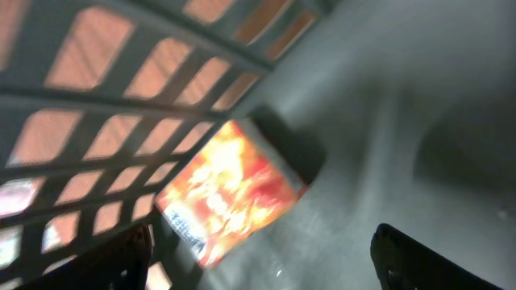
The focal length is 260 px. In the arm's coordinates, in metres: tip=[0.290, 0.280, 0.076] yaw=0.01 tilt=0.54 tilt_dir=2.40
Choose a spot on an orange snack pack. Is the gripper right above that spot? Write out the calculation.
Orange snack pack: pixel (237, 186)
Where the gripper would land: (285, 210)
Error right in the image ≈ -0.024 m
Error up in the image ≈ 0.010 m
Image right, in the arm's axes = (cos(yaw), sin(yaw)) = (cos(0.01), sin(0.01)) = (1.000, 0.010)
Image up, in the arm's axes = (-sin(yaw), cos(yaw)) = (-0.010, 1.000)
Move = error right × image right + error up × image up = -0.024 × (1.000, 0.010) + 0.010 × (-0.010, 1.000) = (-0.024, 0.010) m
Goal = tip + move = (0.290, 0.280) + (-0.024, 0.010) = (0.266, 0.290) m
Distance to move = √((-0.024)² + 0.010²) = 0.026 m
Lined up (within 0.02 m)? 0.026 ≥ 0.02, so no
